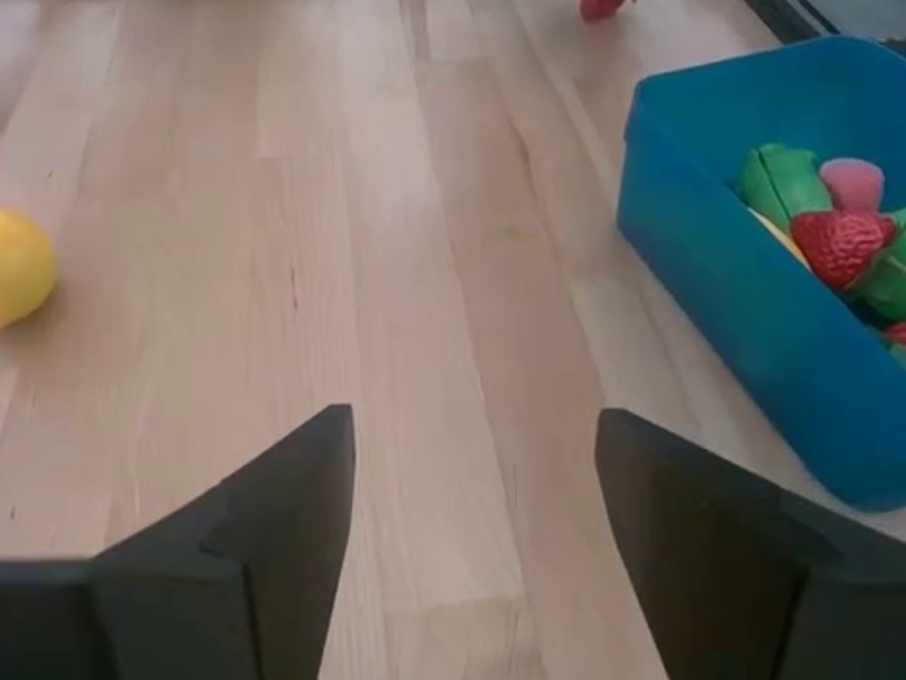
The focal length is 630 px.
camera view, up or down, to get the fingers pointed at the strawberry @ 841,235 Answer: In my own camera frame, to point at the strawberry @ 841,235 I have to go up.
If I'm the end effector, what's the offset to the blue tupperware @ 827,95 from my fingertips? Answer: In the end effector's own frame, reaching the blue tupperware @ 827,95 takes a move of 7.3 inches to the right, 2.4 inches up and 8.8 inches forward.
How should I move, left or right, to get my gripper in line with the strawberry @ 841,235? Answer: To bring the tool in line with the strawberry @ 841,235, nudge it right.
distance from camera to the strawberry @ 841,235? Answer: The z-distance from the camera to the strawberry @ 841,235 is 9.4 inches.
